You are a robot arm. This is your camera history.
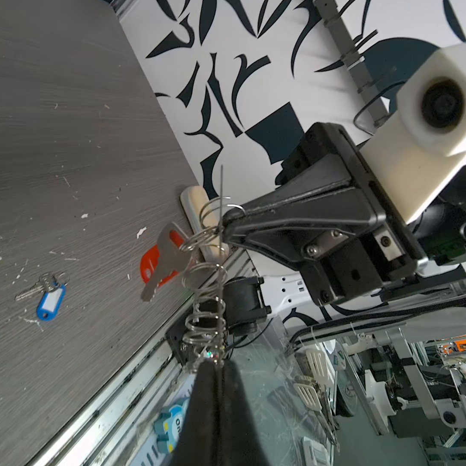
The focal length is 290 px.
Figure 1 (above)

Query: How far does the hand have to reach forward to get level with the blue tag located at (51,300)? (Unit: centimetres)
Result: 21.8 cm
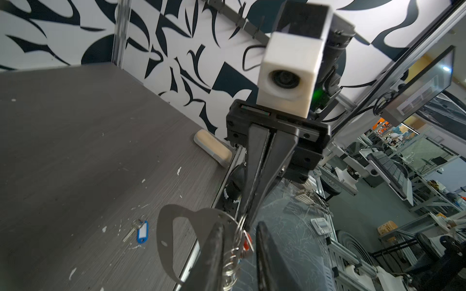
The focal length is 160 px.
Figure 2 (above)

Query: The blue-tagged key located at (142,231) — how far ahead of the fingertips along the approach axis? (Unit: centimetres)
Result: 19.2 cm
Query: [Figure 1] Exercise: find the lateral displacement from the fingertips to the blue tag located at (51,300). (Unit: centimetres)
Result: 20.2 cm left
